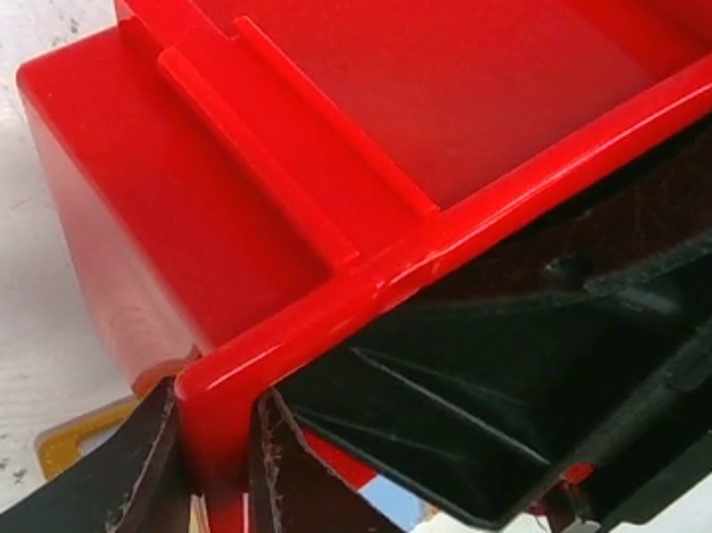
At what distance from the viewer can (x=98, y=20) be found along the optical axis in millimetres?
261

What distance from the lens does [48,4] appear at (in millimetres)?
250

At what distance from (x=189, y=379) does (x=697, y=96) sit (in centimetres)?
10.2

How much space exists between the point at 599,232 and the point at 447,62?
4.3 cm

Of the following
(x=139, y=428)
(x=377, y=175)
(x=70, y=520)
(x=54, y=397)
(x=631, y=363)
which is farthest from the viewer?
(x=54, y=397)

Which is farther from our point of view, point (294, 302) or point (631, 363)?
point (631, 363)

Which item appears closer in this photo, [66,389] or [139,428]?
[139,428]

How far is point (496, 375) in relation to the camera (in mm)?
169

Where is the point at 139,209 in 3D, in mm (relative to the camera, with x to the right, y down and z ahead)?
(-39, -10, 137)

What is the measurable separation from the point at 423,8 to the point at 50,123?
78 millimetres

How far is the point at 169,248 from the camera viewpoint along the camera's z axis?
0.437ft

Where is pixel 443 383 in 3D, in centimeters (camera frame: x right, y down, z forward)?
(1.8, 2.5, 16.8)

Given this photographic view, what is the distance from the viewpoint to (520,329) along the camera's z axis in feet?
0.54

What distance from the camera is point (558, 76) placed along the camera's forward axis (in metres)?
0.16

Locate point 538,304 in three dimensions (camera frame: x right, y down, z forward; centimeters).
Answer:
(3.3, 0.7, 15.1)

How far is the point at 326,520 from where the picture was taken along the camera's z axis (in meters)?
0.08

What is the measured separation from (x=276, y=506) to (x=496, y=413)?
0.10 m

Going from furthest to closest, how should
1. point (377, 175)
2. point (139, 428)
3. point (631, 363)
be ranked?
point (631, 363), point (377, 175), point (139, 428)

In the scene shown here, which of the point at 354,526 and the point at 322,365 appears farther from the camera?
the point at 322,365

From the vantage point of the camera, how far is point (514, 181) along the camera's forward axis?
13.8 centimetres

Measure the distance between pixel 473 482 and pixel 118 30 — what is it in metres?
0.12

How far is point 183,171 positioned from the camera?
0.14 metres

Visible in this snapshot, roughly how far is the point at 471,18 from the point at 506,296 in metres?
0.06
